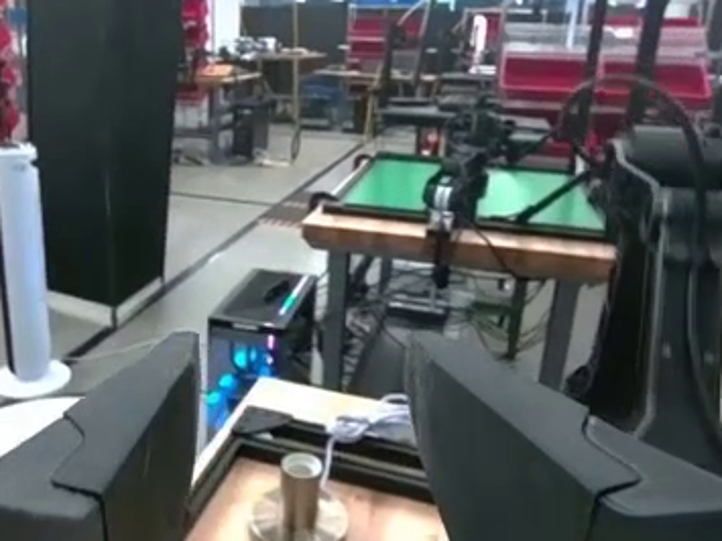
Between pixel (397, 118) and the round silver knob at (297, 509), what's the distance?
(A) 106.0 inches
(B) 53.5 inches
(A) 106.0 inches
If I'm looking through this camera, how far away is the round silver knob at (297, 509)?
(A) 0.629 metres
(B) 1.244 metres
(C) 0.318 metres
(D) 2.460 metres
(A) 0.629 metres
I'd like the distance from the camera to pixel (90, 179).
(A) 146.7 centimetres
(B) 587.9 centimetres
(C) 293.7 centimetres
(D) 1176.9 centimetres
(C) 293.7 centimetres
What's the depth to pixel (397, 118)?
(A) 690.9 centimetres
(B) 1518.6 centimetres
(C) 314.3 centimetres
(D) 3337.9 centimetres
(C) 314.3 centimetres
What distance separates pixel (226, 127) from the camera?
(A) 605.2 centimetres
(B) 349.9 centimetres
(A) 605.2 centimetres
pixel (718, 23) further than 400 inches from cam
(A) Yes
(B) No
(B) No
